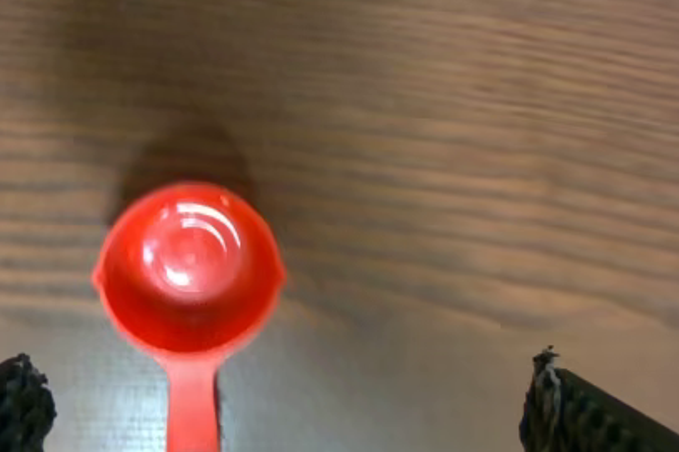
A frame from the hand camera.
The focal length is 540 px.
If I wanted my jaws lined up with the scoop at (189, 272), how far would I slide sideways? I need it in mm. 39 millimeters left
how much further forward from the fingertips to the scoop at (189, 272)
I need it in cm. roughly 11.0 centimeters
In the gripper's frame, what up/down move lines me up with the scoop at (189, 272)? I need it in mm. 46 millimeters down
